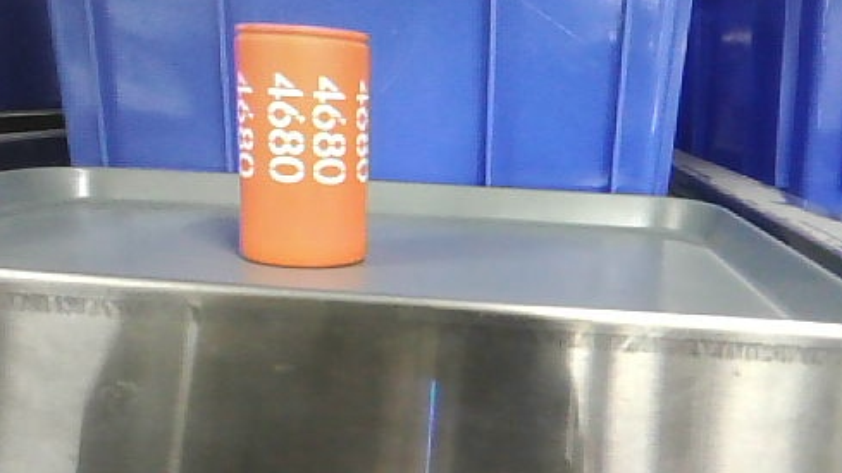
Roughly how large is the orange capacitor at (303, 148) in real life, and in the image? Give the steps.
Actual size ≈ 8.1 cm
Endpoints: (303, 26), (303, 265)
Size in pixels = 265 - 26 = 239 px
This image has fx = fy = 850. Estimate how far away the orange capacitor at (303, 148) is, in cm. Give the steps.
Distance from the camera = focal length * actual size / size in pixels = 850 * 8.1 / 239 = 28.8 cm
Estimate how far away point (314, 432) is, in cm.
20.4
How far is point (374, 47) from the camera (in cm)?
43.6
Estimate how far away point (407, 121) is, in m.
0.448
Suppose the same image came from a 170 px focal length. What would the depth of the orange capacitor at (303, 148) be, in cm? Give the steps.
Distance from the camera = focal length * actual size / size in pixels = 170 * 8.1 / 239 = 5.8 cm
